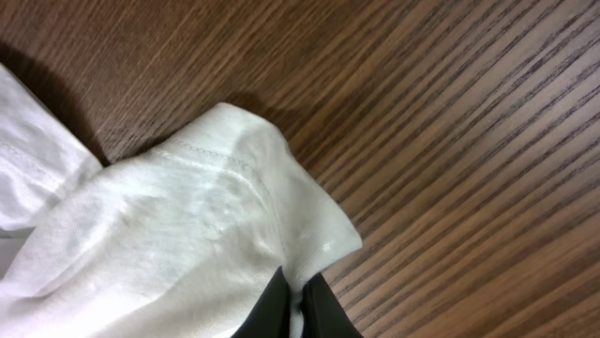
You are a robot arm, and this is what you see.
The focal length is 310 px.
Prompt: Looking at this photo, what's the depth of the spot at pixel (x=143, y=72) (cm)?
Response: approx. 11.3 cm

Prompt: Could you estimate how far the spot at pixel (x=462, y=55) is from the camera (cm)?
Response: approx. 10.4 cm

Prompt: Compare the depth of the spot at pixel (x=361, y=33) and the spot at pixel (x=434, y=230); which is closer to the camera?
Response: the spot at pixel (x=361, y=33)

